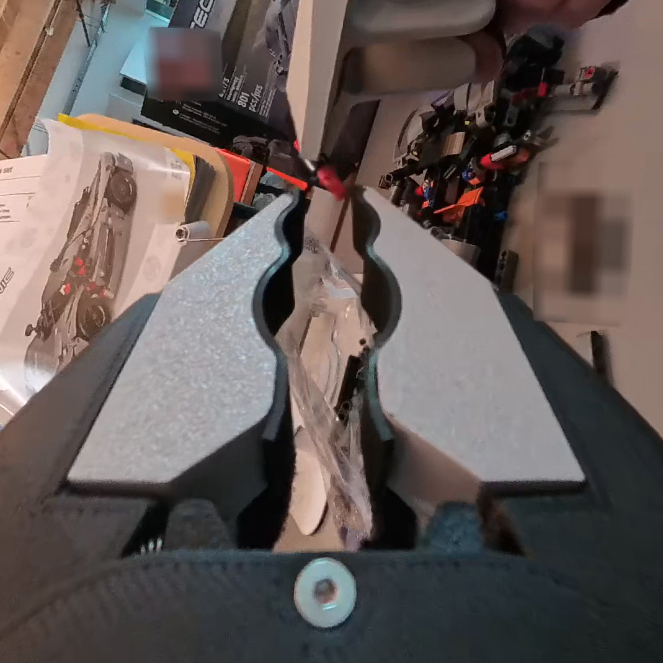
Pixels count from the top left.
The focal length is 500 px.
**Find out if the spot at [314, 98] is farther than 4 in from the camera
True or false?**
True

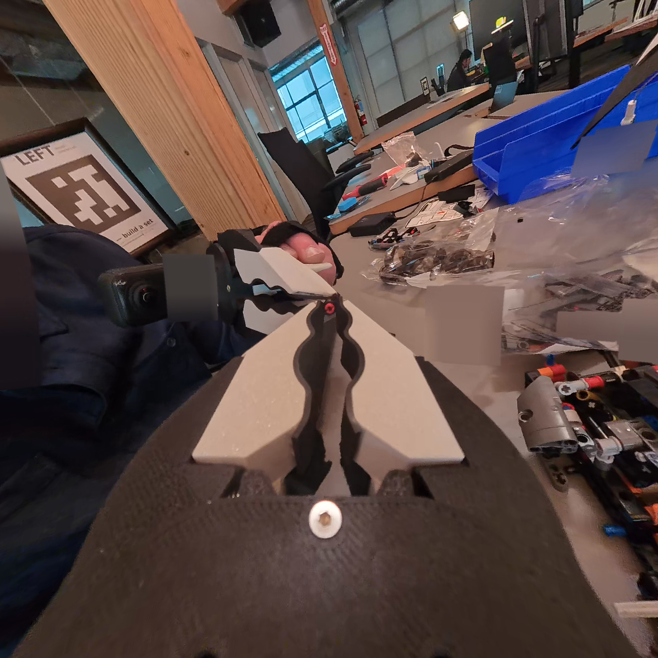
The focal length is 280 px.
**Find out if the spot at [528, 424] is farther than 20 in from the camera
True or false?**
False

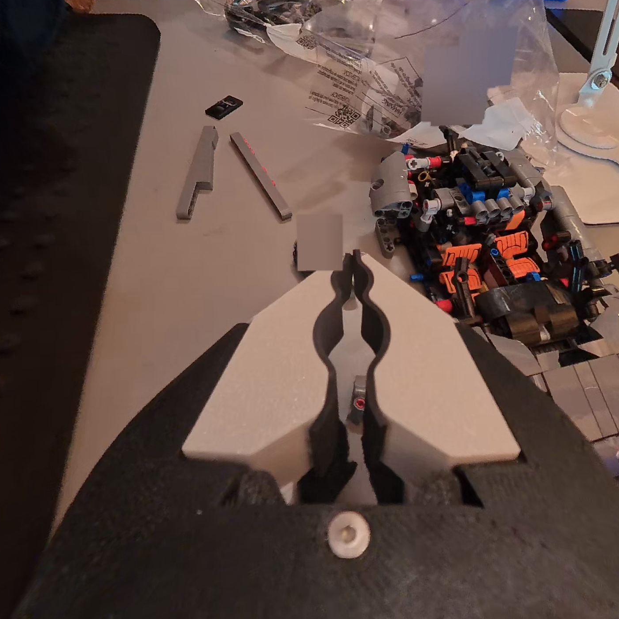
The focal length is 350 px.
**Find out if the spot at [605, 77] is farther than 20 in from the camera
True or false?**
False

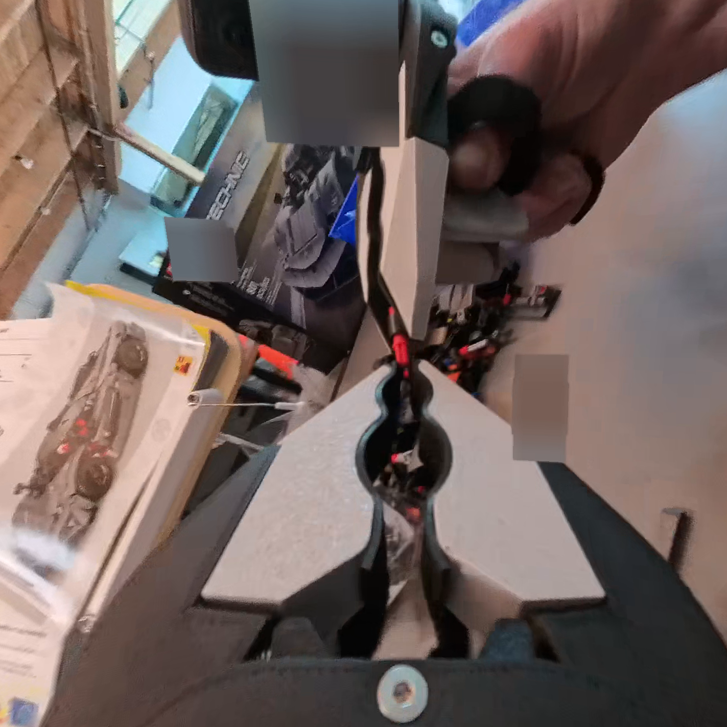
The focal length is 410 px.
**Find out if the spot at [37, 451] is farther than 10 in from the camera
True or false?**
True

